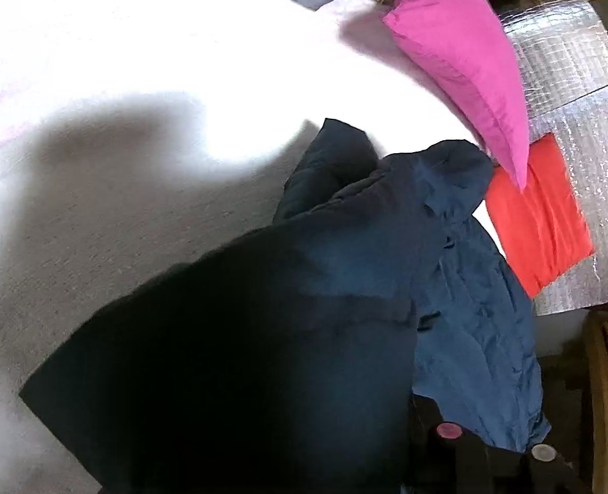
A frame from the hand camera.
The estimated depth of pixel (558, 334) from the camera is 34.3 inches.
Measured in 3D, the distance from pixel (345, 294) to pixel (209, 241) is 3.3 inches.
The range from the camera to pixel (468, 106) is 16.1 inches.
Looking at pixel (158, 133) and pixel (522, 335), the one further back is pixel (522, 335).
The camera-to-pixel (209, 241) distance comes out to 6.1 inches.
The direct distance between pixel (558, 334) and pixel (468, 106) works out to 38.7 inches.
